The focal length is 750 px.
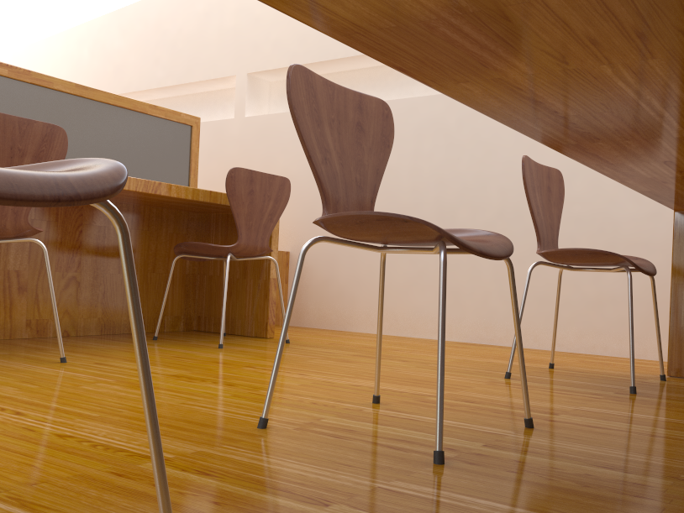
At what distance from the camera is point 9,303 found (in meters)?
2.71

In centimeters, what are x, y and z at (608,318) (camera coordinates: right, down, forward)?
(114, 27, 321)

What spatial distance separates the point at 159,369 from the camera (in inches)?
82.2

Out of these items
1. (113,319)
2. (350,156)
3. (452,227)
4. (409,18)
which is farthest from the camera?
(452,227)

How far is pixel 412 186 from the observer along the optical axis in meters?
3.77

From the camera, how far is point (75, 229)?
295cm

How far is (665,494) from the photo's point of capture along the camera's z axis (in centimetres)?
106

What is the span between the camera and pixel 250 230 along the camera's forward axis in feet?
9.60

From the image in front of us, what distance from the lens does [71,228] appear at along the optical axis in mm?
2931

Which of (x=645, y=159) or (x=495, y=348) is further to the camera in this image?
(x=495, y=348)

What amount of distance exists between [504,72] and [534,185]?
1.48m

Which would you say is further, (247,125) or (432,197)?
(247,125)

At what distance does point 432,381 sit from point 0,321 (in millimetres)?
1613

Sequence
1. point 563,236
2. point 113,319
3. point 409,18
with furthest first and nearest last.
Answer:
point 563,236 > point 113,319 > point 409,18

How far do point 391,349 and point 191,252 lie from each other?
35.7 inches

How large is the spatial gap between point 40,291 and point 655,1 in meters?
2.58

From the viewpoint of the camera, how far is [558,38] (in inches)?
32.7

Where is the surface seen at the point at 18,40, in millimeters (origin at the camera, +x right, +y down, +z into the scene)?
(-2618, -1746, 5972)

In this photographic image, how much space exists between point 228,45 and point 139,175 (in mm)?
1558

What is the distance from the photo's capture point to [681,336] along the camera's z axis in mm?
2518

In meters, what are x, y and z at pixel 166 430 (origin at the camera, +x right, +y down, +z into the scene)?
(-0.31, 0.31, 1.31)

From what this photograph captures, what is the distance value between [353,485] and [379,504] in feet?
0.27

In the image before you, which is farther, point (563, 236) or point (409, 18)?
point (563, 236)
